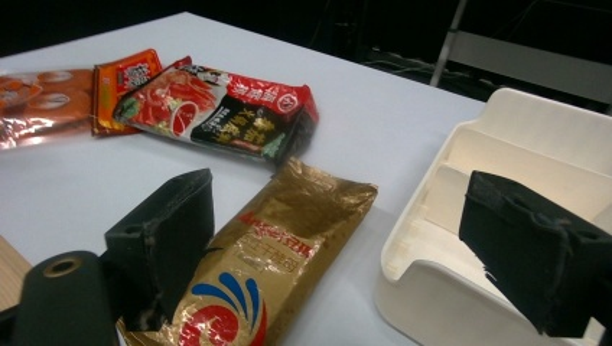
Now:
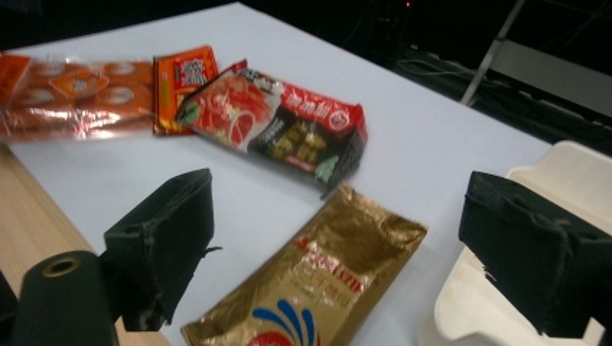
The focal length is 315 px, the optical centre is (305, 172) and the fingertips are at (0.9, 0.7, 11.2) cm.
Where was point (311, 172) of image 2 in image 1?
[257, 151]
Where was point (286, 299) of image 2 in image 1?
[229, 271]
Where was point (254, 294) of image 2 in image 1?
[195, 271]
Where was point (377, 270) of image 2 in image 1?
[326, 232]
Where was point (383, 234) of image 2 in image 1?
[335, 201]
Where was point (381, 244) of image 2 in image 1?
[333, 209]
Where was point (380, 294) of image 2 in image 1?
[332, 258]
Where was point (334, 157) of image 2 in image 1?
[280, 135]
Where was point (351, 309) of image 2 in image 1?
[299, 273]
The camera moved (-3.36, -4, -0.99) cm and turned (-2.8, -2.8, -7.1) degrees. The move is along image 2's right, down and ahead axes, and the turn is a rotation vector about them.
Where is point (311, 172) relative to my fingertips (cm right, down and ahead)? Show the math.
Match in image 1: (257, 151)
Lens distortion: small
Corrected for the turn = (257, 151) rotated by (2.8, 2.8, 7.1) degrees = (276, 131)
Shift in y = 131 − 172 = -41 px
Pixels from centre = 131 − 172 = -41 px
Depth = (focal length × move down − pixels from centre × move ahead) / shift = (315 × (-4) − (-41) × (-0.99)) / (-41) = (-1260 − 40.59) / (-41) = -1300.59 / (-41) = 31.7 cm
Right of the camera = (x − centre x) × depth / focal length = (311 − 305) × 31.7 / 315 = 0.6 cm
Down from the camera = (y − centre y) × depth / focal length = (172 − 172) × 31.7 / 315 = 0.0 cm
Offset = (right, down, depth) − fingertips = (0.6, 0.0, 31.7) − (0.9, 0.7, 11.2) = (-0.3, -0.7, 20.5) cm
Between the fingers? no
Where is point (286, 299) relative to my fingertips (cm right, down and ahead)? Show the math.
Match in image 1: (229, 271)
Lens distortion: small
Corrected for the turn = (229, 271) rotated by (2.8, 2.8, 7.1) degrees = (236, 244)
Shift in y = 244 − 299 = -55 px
Pixels from centre = 244 − 172 = 72 px
Depth = (focal length × move down − pixels from centre × move ahead) / shift = (315 × (-4) − 72 × (-0.99)) / (-55) = (-1260 − (-71.28)) / (-55) = -1188.72 / (-55) = 21.6 cm
Right of the camera = (x − centre x) × depth / focal length = (286 − 305) × 21.6 / 315 = -1.3 cm
Down from the camera = (y − centre y) × depth / focal length = (299 − 172) × 21.6 / 315 = 8.7 cm
Offset = (right, down, depth) − fingertips = (-1.3, 8.7, 21.6) − (0.9, 0.7, 11.2) = (-2.2, 8.0, 10.4) cm
Between the fingers? no
